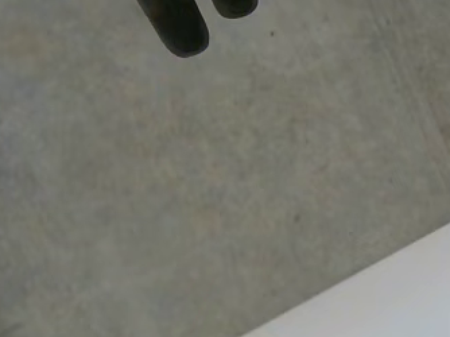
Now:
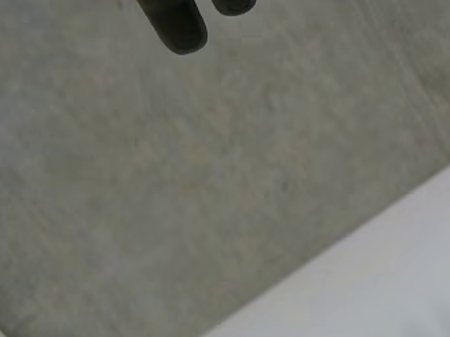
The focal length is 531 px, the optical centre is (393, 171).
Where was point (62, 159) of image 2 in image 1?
[81, 165]
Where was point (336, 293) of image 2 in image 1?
[341, 329]
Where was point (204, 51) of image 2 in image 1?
[237, 77]
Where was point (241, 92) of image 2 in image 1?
[268, 121]
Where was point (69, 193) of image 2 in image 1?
[81, 200]
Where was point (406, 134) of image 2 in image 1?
[421, 181]
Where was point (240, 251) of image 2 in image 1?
[243, 279]
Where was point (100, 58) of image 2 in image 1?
[136, 71]
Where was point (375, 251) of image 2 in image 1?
[382, 292]
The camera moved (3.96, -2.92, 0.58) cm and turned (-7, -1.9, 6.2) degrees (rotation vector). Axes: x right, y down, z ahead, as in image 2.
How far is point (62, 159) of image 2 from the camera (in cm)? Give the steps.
Match in image 1: (81, 165)
Lens distortion: small
With the camera's turn undone = (81, 165) rotated by (7, 1.9, -6.2) degrees = (100, 133)
Shift in x = 100 - 62 = 38 px
Pixels from centre = 100 - 393 = -293 px
Depth = (focal length * move right - pixels from centre * move ahead) / shift = (531 * 3.96 - (-293) * 0.58) / 38 = (2102.76 - (-169.94)) / 38 = 2272.7 / 38 = 59.8 cm
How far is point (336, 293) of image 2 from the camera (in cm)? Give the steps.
Match in image 1: (341, 329)
Lens distortion: small
With the camera's turn undone = (341, 329) rotated by (7, 1.9, -6.2) degrees = (373, 264)
Shift in x = 373 - 336 = 37 px
Pixels from centre = 373 - 393 = -20 px
Depth = (focal length * move right - pixels from centre * move ahead) / shift = (531 * 3.96 - (-20) * 0.58) / 37 = (2102.76 - (-11.6)) / 37 = 2114.36 / 37 = 57.1 cm
